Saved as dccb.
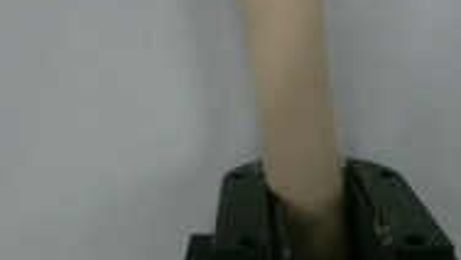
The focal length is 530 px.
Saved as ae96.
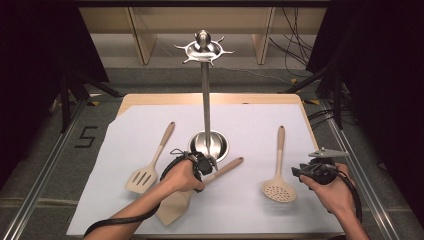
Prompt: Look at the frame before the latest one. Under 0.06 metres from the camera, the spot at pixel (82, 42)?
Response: No

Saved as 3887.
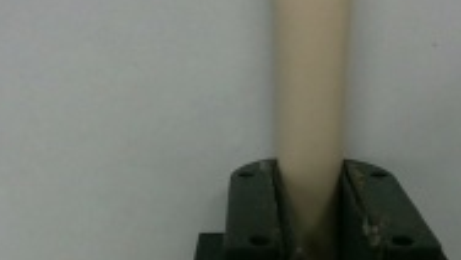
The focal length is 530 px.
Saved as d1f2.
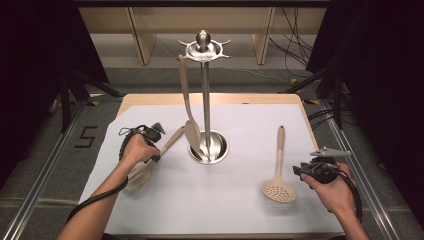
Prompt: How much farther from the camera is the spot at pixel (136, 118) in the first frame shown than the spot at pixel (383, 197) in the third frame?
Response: 0.039 metres

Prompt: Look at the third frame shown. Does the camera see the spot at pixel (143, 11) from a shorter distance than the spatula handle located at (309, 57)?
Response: No

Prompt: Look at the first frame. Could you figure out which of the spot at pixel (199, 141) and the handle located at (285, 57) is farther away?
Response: The spot at pixel (199, 141)

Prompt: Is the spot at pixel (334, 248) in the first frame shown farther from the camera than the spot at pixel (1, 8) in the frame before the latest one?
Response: No

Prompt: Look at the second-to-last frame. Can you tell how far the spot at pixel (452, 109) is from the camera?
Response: 0.117 metres

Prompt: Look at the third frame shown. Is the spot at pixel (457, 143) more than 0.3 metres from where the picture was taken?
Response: No

